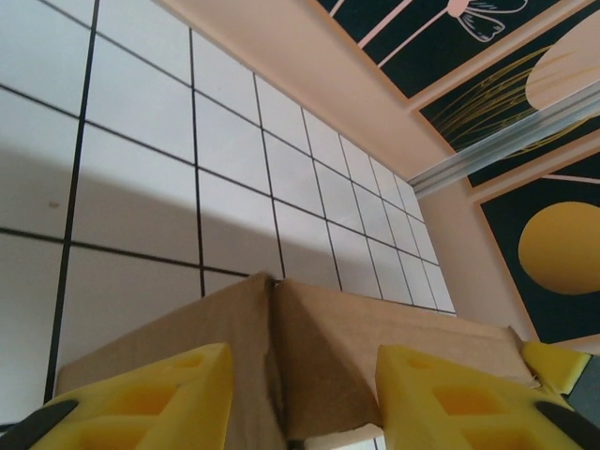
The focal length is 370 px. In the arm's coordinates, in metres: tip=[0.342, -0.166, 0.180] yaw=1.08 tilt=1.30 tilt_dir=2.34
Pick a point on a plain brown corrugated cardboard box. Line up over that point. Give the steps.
Plain brown corrugated cardboard box: pixel (305, 341)
Where the gripper would land: (269, 372)
Gap right in the image ≈ 0.005 m
Gap up in the image ≈ 0.008 m
Image right, in the arm's axes = (cos(yaw), sin(yaw)) = (cos(1.08), sin(1.08)) = (0.471, 0.882)
Image up, in the arm's axes = (-sin(yaw), cos(yaw)) = (-0.882, 0.471)
Move = gap right × image right + gap up × image up = 0.005 × (0.471, 0.882) + 0.008 × (-0.882, 0.471) = (-0.005, 0.008) m
Goal = tip + move = (0.342, -0.166) + (-0.005, 0.008) = (0.337, -0.158) m
Distance to move = √((-0.005)² + 0.008²) = 0.009 m
Lined up already (within 0.02 m)? 0.009 < 0.02, so yes
